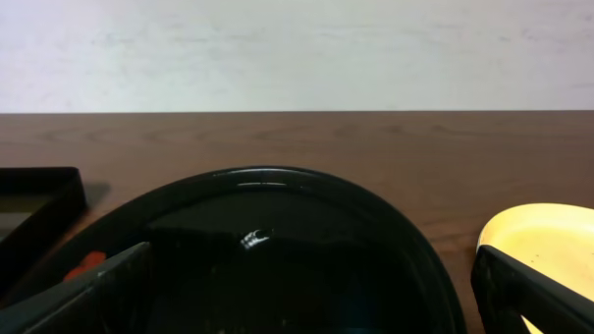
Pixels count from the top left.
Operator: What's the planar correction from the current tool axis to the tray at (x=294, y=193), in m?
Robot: Left by 0.022 metres, down by 0.128 metres.
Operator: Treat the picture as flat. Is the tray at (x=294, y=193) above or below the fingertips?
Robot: Above.
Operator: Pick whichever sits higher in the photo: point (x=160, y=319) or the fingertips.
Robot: The fingertips.
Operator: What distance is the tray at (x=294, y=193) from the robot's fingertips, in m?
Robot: Approximately 0.289 metres.
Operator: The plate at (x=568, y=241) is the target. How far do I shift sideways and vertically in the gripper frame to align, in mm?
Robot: Right by 250 millimetres, down by 132 millimetres.
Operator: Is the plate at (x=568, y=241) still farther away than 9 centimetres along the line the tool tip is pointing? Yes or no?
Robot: Yes.
